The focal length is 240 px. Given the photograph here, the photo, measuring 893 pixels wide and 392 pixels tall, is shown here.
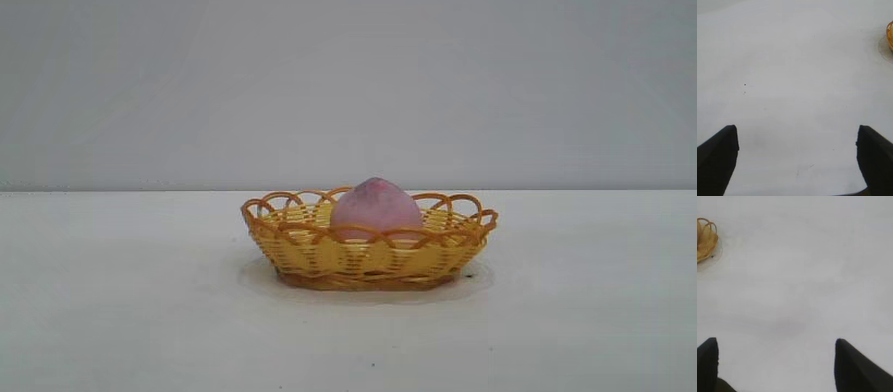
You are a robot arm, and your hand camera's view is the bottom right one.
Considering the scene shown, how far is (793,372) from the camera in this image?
363 mm

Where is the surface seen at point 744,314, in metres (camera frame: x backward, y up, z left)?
(-0.412, -0.036, 0.089)

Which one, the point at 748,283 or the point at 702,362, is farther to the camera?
the point at 748,283

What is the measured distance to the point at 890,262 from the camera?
1.591ft

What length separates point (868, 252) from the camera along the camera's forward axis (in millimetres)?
496

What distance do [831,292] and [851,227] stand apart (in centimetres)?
18.0

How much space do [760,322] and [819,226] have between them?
264mm

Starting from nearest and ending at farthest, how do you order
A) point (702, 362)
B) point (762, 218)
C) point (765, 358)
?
point (702, 362)
point (765, 358)
point (762, 218)

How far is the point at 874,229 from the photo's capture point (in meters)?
0.53

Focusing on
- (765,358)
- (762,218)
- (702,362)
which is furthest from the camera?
(762,218)

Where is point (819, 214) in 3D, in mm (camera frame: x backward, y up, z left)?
(-551, 183, -57)

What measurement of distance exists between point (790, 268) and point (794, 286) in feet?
0.14

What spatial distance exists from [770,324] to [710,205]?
1.136ft

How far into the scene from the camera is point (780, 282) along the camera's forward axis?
450 mm

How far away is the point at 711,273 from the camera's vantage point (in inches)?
17.95

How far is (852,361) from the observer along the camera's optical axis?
3.88 inches

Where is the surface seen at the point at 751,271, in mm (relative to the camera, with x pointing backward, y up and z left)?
(-462, 44, 87)

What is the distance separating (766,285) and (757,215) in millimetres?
198

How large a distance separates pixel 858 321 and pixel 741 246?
0.28 meters

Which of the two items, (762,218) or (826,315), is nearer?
(826,315)

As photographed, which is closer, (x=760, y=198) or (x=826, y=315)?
(x=826, y=315)

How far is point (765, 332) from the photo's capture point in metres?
0.40

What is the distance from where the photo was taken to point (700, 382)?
3.64 inches
